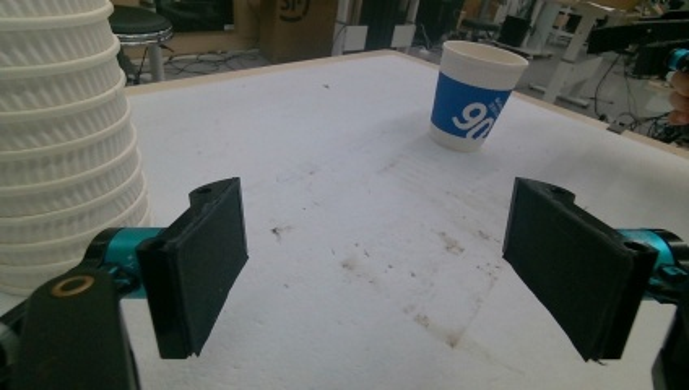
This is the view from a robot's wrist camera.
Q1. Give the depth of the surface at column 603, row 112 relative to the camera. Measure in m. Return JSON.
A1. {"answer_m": 3.017}

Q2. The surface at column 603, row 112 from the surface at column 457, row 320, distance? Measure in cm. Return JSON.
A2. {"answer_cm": 365.2}

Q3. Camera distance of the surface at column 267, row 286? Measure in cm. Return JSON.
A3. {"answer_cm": 18.7}

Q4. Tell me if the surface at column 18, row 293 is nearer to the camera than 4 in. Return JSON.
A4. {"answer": false}

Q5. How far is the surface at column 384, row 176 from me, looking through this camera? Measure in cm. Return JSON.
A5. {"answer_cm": 29.8}

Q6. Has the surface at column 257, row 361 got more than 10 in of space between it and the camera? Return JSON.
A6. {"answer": false}

